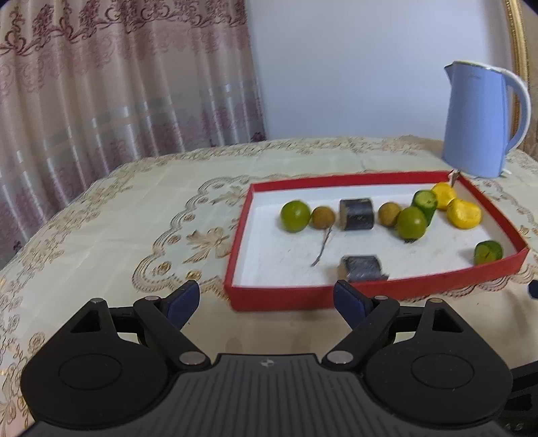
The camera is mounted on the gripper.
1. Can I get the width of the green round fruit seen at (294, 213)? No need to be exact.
I'd estimate 33 mm.
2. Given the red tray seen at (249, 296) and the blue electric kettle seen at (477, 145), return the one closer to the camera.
That's the red tray.
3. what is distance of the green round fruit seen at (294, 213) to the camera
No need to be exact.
Approximately 273 mm.
